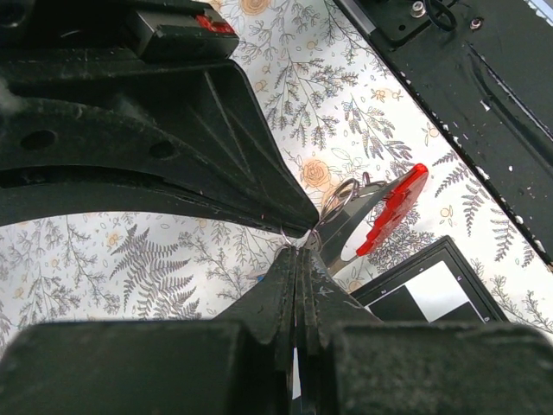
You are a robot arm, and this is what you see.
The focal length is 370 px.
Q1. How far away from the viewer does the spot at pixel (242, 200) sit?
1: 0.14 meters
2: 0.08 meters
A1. 1

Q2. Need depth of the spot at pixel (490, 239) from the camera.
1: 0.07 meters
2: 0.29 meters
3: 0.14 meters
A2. 2

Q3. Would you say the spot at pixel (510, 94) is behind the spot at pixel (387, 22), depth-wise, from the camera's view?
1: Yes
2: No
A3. 2

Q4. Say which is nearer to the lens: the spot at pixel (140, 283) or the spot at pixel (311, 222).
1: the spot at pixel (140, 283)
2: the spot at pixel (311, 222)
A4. 2

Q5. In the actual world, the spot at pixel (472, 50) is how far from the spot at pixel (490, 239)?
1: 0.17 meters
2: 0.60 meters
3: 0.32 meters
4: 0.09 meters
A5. 1

